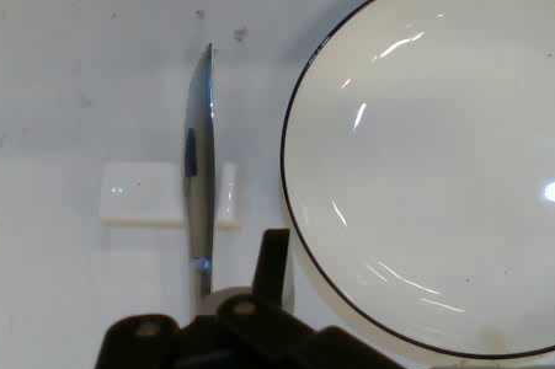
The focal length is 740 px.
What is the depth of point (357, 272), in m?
0.35
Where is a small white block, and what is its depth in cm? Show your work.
Location: (145, 196)
Edge pixels: (101, 193), (183, 195)
Size in pixels = √((183 − 101)² + (195 − 193)²) = 82 px
Actual size ≈ 4.3 cm
Depth = focal length × actual size / size in pixels = 740 × 4.3 / 82 = 38.8 cm
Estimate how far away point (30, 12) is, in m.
0.44
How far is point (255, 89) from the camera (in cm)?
39.9
